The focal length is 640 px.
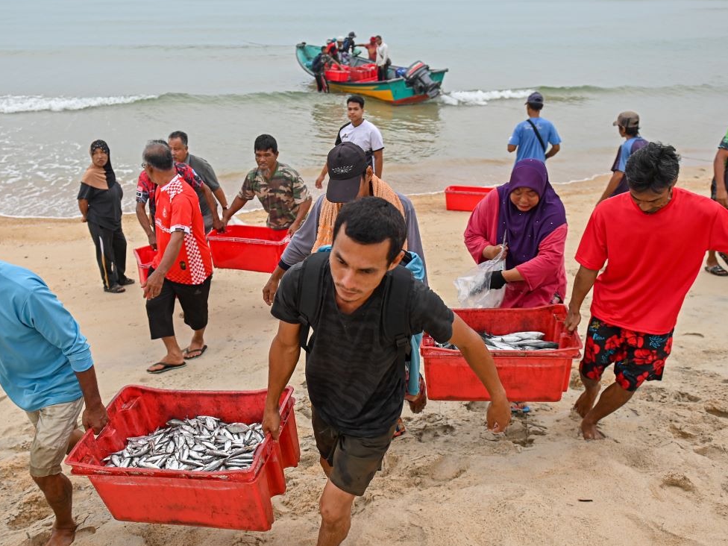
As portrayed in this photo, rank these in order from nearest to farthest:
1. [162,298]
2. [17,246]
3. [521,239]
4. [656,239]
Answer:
[656,239] → [521,239] → [162,298] → [17,246]

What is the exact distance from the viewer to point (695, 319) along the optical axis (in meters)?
6.52

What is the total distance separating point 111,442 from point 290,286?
1663 millimetres

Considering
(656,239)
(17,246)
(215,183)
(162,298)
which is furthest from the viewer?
(17,246)

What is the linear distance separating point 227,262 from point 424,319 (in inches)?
172

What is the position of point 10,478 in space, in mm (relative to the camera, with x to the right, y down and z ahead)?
(-2363, 1374, 4185)

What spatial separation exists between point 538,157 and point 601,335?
5.22m

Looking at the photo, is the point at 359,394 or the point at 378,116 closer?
the point at 359,394

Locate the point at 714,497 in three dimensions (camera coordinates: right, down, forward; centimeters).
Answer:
(203, 130, 381)

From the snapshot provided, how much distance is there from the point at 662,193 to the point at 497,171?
12076 mm

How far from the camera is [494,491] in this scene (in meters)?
3.91

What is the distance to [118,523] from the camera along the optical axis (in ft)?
12.3

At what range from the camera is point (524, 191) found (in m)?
4.36

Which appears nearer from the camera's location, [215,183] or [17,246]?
[215,183]

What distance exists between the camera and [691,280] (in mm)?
3822

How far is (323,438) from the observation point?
3.26 meters

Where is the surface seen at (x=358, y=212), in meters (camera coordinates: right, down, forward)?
(-0.02, -0.23, 2.44)

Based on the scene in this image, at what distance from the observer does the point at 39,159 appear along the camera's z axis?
49.3 feet

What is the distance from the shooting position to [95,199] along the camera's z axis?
7207mm

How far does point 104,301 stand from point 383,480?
15.8 feet

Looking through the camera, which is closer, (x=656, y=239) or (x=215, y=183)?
(x=656, y=239)

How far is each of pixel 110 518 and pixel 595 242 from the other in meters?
3.37

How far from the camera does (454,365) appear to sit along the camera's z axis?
398cm
